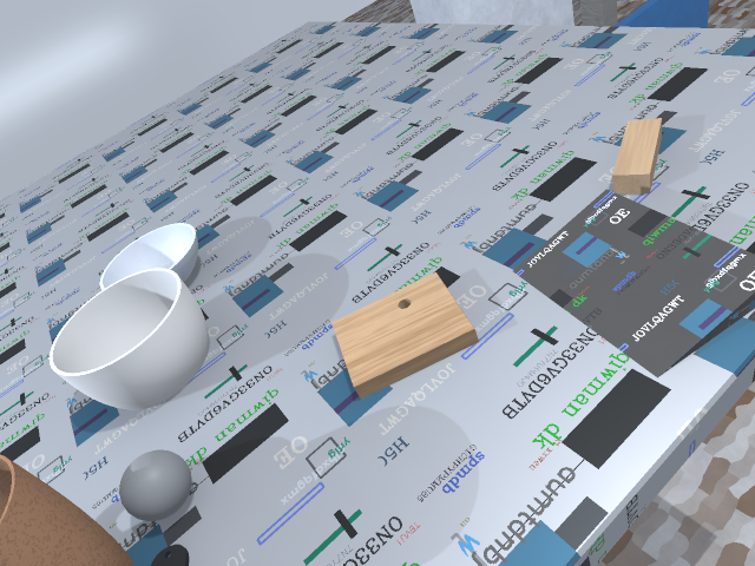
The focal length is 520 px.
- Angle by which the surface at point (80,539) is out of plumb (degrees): 3
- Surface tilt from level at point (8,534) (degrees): 90
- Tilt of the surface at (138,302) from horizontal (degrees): 84
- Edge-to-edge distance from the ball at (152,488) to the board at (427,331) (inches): 4
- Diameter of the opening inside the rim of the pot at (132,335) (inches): 4
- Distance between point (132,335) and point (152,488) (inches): 8
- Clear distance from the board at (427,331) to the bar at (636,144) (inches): 6
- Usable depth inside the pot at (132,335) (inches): 2
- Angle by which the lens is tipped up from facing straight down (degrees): 52
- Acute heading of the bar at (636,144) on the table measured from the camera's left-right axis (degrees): 63
